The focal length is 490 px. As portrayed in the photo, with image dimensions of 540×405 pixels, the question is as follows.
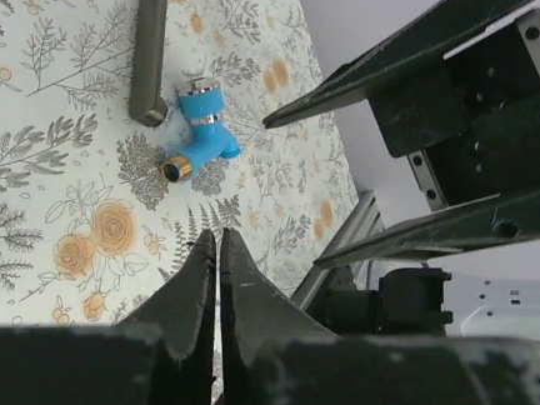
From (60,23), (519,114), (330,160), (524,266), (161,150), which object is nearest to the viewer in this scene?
(519,114)

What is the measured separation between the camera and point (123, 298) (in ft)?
1.14

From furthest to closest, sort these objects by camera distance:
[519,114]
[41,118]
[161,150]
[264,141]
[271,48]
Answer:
[271,48]
[264,141]
[161,150]
[41,118]
[519,114]

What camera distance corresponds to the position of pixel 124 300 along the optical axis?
350 mm

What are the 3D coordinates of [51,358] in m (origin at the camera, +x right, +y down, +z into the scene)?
(-0.015, 0.011, 0.032)

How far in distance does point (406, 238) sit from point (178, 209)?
23.7cm

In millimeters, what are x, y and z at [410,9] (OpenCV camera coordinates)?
(204, -282, 717)

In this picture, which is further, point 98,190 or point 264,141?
point 264,141

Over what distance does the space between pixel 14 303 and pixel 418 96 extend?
9.96 inches

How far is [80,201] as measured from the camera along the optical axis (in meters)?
0.33

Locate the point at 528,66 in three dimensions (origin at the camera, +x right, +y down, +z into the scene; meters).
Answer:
(0.118, -0.063, 0.232)

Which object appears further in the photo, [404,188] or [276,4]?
[404,188]

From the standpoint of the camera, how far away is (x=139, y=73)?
1.244 ft

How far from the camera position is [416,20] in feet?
0.73

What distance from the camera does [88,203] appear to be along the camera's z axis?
0.33 metres

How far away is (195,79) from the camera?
0.43 metres

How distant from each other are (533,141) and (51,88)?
0.28m

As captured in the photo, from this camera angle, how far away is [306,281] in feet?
1.98

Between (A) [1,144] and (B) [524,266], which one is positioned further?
(B) [524,266]

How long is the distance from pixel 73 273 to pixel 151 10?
22.3cm

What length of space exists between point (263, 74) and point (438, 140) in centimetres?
36.1

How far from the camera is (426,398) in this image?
0.03 m

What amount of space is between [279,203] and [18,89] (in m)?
0.33
